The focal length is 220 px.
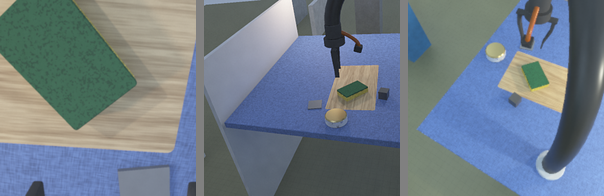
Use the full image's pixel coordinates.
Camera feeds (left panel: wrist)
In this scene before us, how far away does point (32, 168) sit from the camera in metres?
0.26

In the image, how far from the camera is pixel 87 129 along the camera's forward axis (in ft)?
0.79

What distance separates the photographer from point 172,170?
0.831ft

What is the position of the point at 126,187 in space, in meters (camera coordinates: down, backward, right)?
(0.104, -0.257, 0.033)

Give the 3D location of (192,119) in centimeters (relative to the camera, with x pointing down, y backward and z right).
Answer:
(2.3, -23.2, 10.0)

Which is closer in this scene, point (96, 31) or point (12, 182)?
point (96, 31)

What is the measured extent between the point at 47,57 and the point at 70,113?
54 mm

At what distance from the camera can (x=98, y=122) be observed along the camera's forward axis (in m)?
0.24

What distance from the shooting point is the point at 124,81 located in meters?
0.19

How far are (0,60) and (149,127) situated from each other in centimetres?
16.3

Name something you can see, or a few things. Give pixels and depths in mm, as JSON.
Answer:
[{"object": "tile", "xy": [144, 180], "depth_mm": 253}, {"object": "sponge", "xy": [61, 57], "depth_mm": 189}]

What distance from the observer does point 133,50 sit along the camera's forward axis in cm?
21.0

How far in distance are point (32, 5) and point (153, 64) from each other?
0.390ft

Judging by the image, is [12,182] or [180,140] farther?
[12,182]

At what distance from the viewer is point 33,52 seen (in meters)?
0.19

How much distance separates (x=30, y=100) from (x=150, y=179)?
160 mm

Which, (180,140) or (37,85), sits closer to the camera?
(37,85)

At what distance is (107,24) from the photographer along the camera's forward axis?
0.20 m
